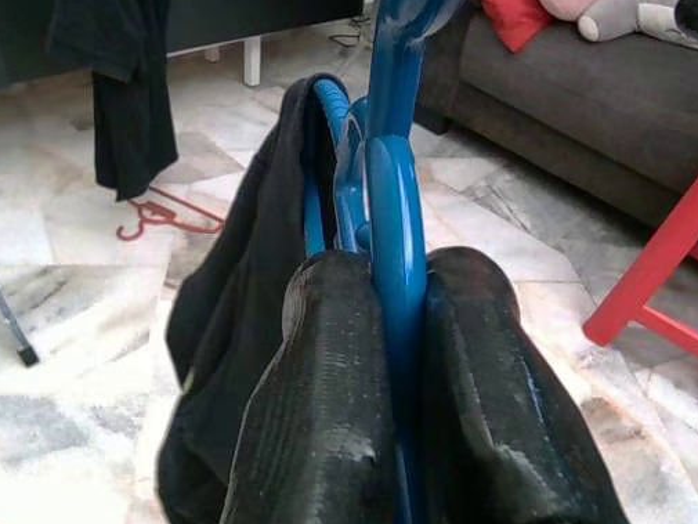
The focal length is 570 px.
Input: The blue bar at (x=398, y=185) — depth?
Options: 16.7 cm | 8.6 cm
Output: 8.6 cm
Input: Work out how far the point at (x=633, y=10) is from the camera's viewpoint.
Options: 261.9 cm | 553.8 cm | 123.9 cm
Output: 123.9 cm
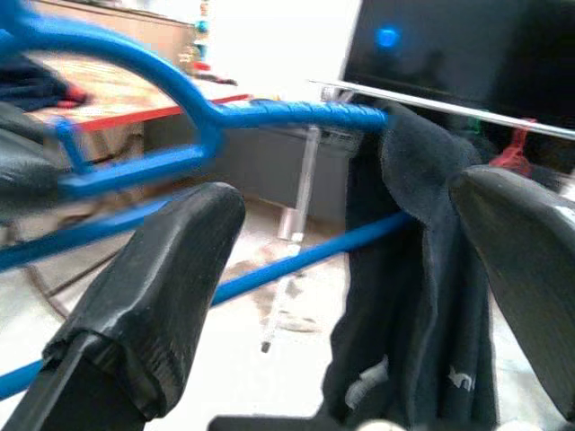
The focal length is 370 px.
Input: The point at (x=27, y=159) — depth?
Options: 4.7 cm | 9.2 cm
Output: 9.2 cm
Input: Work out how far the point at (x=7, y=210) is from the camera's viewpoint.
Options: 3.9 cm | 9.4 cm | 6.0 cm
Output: 9.4 cm
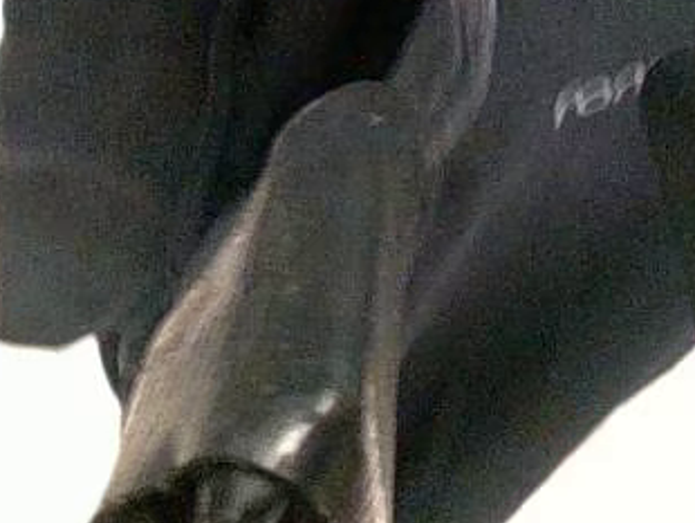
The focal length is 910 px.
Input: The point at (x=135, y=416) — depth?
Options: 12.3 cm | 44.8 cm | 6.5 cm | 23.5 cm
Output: 6.5 cm
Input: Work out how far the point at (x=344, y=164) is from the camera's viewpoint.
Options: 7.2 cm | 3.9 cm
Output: 7.2 cm
